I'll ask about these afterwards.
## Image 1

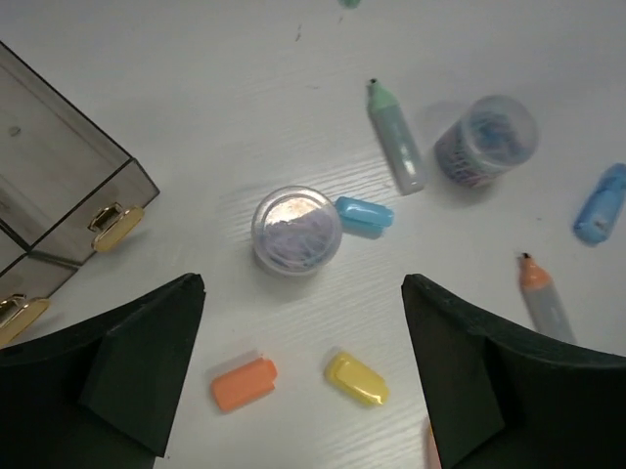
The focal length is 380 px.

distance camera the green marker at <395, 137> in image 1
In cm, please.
32.0 cm
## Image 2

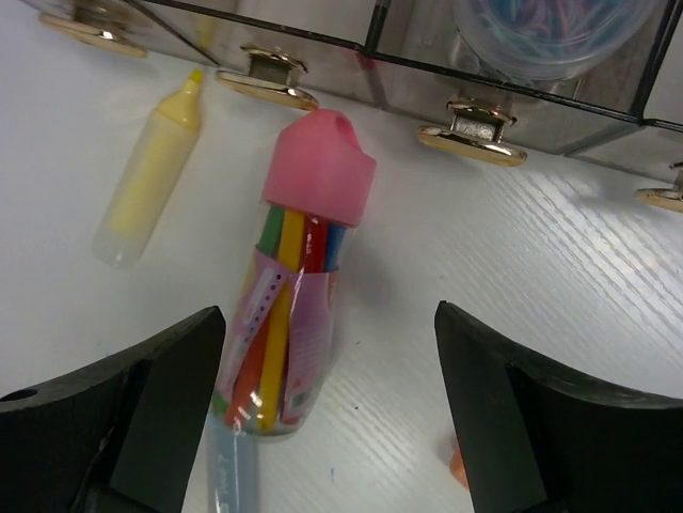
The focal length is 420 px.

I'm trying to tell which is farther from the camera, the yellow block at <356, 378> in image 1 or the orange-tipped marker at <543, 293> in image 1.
the orange-tipped marker
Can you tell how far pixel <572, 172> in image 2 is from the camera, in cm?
17.8 cm
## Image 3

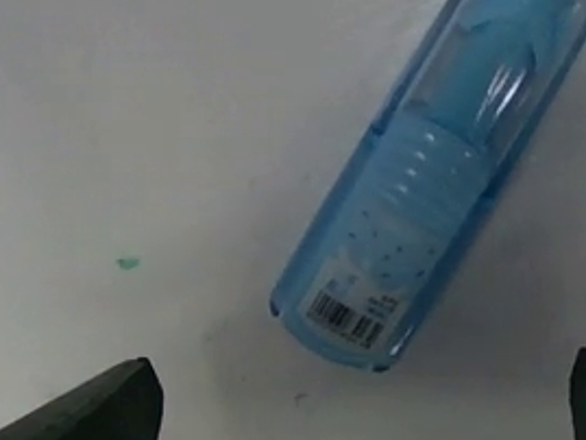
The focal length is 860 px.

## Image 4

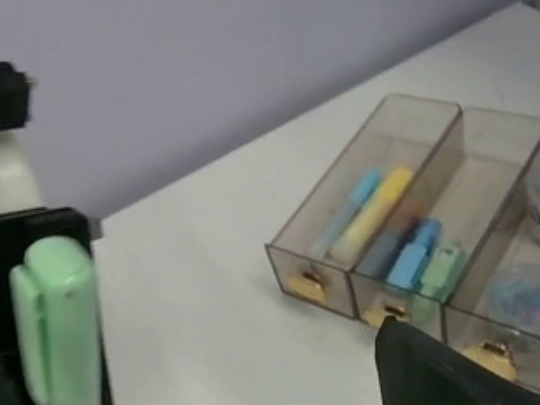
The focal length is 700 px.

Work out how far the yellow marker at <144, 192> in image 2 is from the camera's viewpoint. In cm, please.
19.8 cm
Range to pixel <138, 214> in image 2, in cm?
20.1 cm
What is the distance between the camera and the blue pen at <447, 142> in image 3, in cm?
14.2 cm
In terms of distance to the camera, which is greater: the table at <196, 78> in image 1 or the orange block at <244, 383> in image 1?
the table
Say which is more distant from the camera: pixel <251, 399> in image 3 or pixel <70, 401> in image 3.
pixel <251, 399> in image 3
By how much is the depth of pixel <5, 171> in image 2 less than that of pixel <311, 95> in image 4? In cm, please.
62.2 cm
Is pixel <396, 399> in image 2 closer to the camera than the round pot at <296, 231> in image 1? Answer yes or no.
yes
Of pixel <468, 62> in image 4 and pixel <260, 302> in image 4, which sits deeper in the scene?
pixel <468, 62> in image 4
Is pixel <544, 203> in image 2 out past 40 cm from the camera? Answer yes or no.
no
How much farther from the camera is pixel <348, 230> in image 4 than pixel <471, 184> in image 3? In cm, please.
50.5 cm
